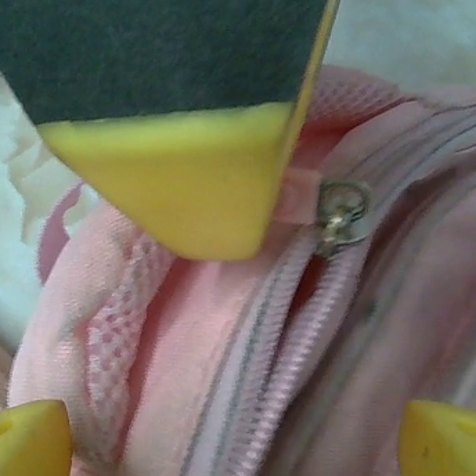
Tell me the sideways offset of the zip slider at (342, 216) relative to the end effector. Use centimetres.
right by 2.0 centimetres

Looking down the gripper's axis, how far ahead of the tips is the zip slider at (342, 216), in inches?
1.0 inches

